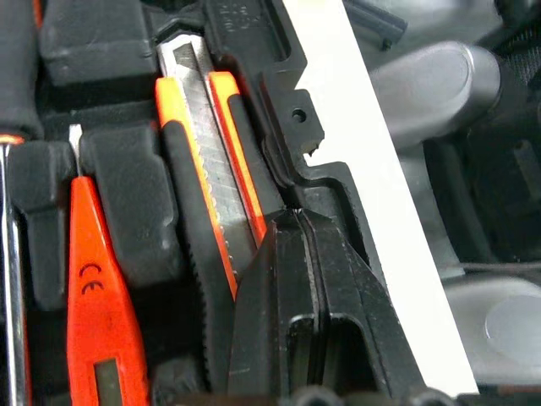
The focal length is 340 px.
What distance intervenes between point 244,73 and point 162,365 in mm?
92

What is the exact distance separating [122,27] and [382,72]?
340mm

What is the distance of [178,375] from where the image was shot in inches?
3.30

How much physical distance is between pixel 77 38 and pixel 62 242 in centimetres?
6.6

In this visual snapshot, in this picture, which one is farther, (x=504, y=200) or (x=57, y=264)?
(x=504, y=200)

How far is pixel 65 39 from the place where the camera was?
104 millimetres

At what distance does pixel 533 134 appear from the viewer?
28.4 centimetres

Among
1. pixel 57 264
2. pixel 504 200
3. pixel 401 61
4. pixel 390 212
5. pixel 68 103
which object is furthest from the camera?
pixel 401 61

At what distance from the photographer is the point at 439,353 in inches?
4.57

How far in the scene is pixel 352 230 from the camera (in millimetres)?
101

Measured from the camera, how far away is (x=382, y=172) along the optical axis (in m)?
0.13

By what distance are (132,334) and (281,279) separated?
1.81 inches

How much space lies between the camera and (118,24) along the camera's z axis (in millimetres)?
110

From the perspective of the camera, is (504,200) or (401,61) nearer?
(504,200)

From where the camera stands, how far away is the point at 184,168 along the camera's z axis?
9.9 cm

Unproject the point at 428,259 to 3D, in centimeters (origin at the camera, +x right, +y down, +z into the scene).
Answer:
(6.1, 2.1, 12.7)

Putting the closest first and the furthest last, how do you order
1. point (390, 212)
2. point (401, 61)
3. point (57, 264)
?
point (57, 264)
point (390, 212)
point (401, 61)

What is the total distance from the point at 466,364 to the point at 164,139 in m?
0.13

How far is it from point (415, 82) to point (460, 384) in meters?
0.32

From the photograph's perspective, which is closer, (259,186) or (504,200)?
(259,186)

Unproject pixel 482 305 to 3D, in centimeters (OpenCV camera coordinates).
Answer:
(17.8, 8.5, 27.6)

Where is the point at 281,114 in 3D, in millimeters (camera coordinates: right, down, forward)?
(4, -28, 105)

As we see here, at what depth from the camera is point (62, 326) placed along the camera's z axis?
0.09 metres
